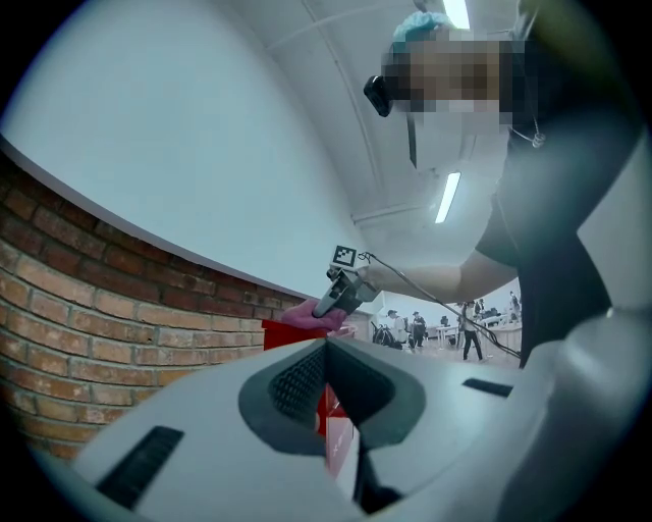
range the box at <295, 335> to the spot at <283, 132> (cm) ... 109.1
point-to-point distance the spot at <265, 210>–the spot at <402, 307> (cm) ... 373.9
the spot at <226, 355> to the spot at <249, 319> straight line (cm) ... 17.0
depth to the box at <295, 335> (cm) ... 34.4
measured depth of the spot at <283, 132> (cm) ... 77.3
